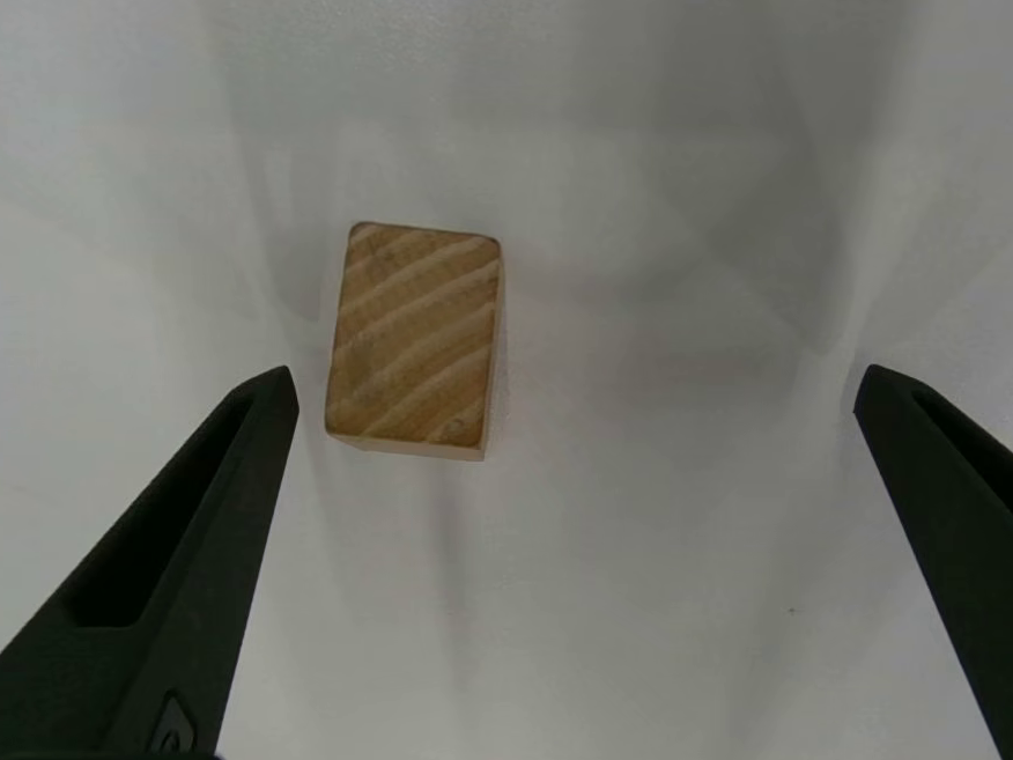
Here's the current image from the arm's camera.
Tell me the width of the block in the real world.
2.6 centimeters
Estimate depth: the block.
12.0 centimeters
